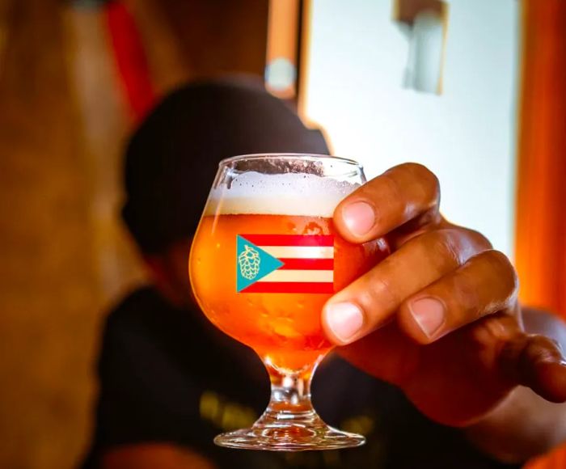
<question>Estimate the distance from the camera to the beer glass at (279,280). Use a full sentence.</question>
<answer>From where the picture was taken, the beer glass at (279,280) is about 14.1in away.</answer>
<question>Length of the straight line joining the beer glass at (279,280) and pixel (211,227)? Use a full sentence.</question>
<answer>distance from the beer glass at (279,280) to pixel (211,227) is roughly 1.6in</answer>
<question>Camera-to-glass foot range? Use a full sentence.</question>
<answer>The glass foot appears at a camera distance of 14.4in.</answer>
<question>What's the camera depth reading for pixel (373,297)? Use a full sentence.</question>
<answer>Pixel (373,297) is at a depth of 14.4in.</answer>
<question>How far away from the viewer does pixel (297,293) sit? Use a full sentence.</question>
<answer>Along the camera's viewing axis, pixel (297,293) is 14.2in out.</answer>
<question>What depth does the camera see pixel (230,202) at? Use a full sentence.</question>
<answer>The distance from the camera to pixel (230,202) is 14.9in.</answer>
